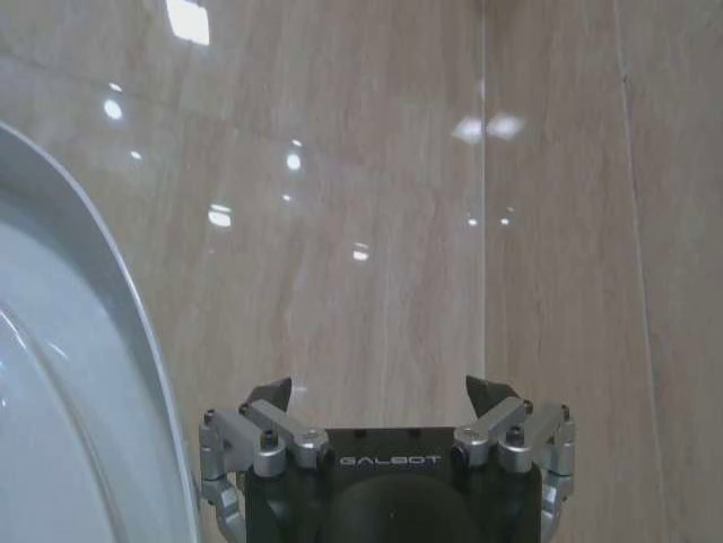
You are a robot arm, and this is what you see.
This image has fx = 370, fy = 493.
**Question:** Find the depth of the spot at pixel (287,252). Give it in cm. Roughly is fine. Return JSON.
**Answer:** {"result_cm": 50}

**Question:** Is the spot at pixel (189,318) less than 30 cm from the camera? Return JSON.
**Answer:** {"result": false}

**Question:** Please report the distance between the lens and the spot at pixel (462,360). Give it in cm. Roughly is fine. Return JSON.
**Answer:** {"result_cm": 55}

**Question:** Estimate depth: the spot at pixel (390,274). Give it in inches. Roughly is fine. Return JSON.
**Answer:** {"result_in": 21}

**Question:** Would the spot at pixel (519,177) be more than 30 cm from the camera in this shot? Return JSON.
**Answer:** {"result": true}

